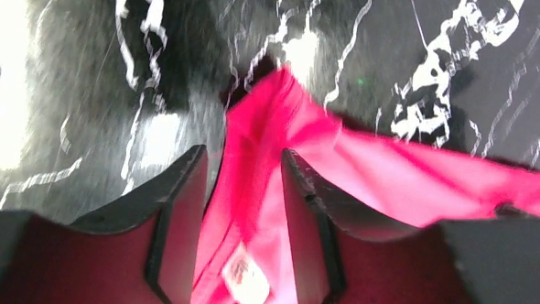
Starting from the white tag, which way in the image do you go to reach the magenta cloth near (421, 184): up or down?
Up
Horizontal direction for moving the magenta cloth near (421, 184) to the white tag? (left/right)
Left
